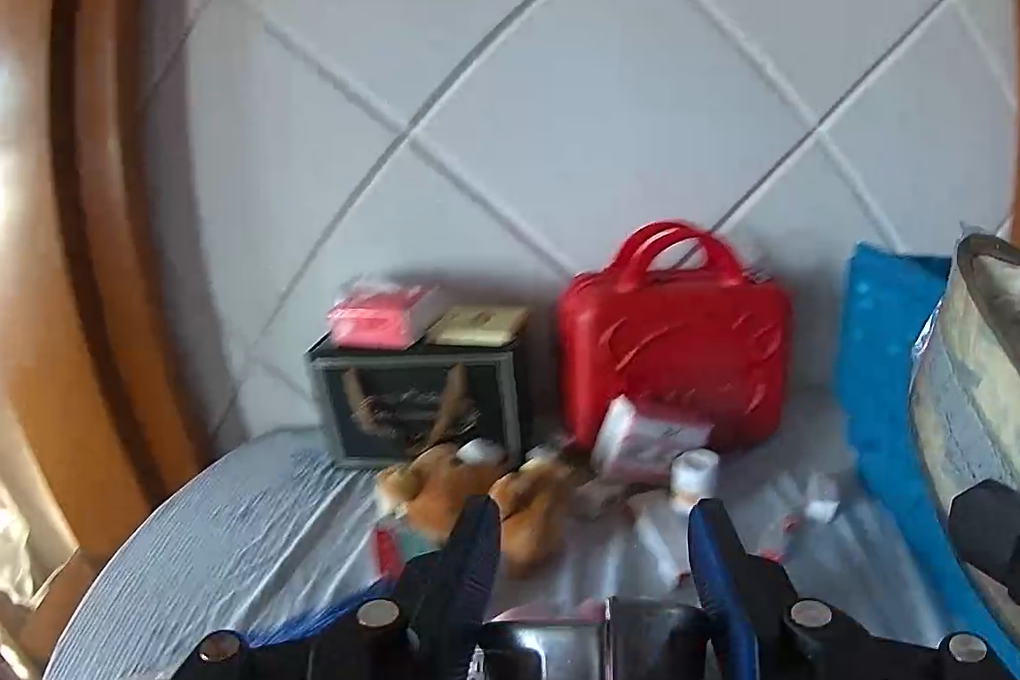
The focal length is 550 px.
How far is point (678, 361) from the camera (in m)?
0.624
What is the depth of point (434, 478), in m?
0.499
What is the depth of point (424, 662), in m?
0.070
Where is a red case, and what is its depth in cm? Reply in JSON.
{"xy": [696, 341], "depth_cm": 61.8}
